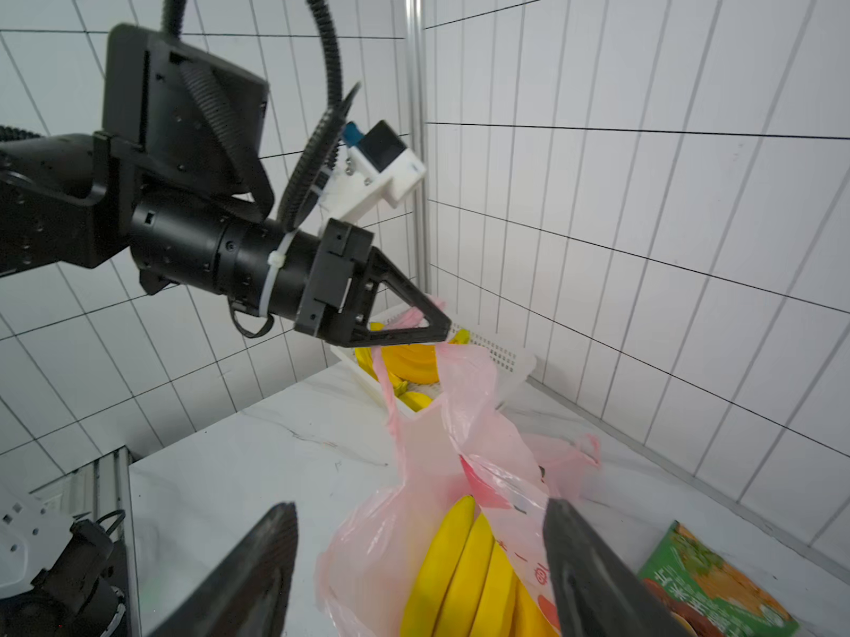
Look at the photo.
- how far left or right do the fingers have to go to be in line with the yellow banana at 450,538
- 3.7 centimetres to the right.
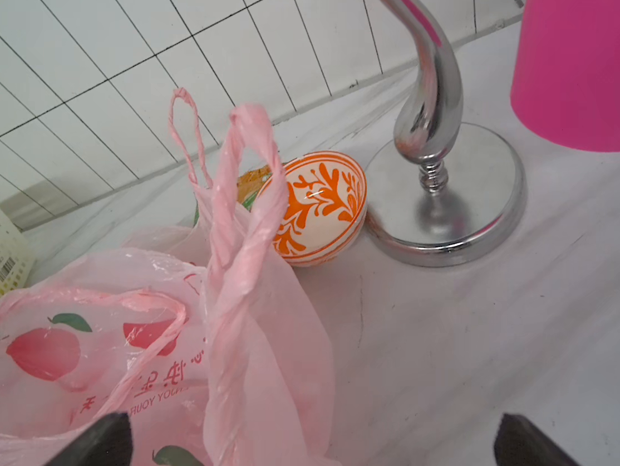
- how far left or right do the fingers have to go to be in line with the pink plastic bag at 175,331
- 10.3 centimetres to the left.
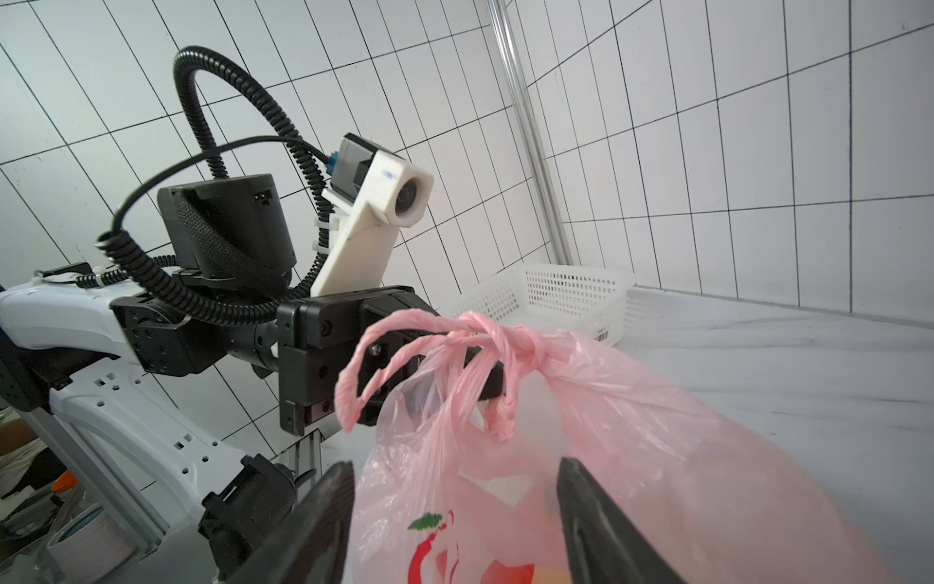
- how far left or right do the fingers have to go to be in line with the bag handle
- 0.6 centimetres to the right.
